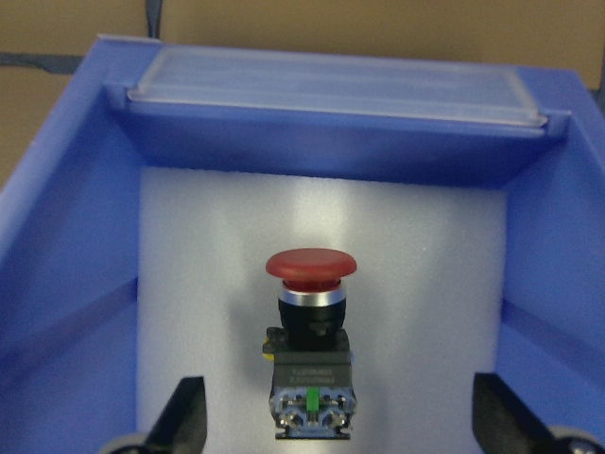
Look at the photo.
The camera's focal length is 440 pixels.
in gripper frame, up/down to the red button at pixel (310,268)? up: 1.5 inches
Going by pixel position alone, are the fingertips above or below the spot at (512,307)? below
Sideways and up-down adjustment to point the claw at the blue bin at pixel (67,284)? left: 3.6 inches, up: 1.6 inches
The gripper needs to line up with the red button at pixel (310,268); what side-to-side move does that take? left: 0.4 inches
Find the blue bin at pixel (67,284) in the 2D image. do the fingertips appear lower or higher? lower
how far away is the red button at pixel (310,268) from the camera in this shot approximately 7.3 inches
